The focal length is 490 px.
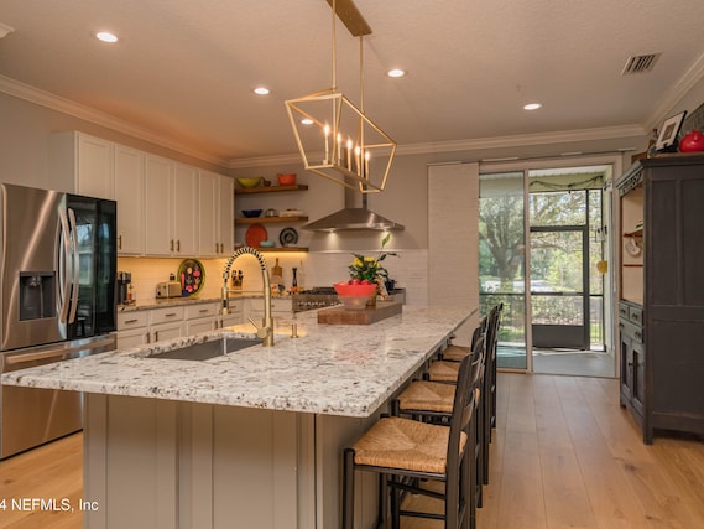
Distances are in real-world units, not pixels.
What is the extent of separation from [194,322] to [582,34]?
13.3ft

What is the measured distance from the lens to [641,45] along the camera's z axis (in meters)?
3.12

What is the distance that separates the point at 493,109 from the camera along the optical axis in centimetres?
438

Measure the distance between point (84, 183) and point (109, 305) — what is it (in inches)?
39.9

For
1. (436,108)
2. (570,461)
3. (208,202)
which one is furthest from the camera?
(208,202)

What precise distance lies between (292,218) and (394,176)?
4.34 ft

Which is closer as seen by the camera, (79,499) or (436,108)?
(79,499)

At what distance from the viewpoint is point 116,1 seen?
8.63 ft

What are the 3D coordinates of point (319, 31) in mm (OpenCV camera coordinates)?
(-191, -1385, 2942)

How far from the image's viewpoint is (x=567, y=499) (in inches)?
98.9

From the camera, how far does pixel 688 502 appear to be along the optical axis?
2.46m

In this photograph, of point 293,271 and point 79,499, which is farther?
point 293,271

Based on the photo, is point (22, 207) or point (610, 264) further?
point (610, 264)

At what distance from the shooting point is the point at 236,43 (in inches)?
122

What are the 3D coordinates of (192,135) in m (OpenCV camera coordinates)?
(-1.66, -1.34, 5.15)

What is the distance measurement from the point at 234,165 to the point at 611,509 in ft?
18.0

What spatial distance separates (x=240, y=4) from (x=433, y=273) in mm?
3610

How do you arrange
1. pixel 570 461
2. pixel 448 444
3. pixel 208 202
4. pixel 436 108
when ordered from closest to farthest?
pixel 448 444, pixel 570 461, pixel 436 108, pixel 208 202

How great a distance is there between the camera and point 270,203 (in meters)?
6.33

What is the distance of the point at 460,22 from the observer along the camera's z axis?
9.27ft

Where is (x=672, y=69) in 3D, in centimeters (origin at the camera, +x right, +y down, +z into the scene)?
(230, -140, 352)

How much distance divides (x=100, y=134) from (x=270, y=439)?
401cm

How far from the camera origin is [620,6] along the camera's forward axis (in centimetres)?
265
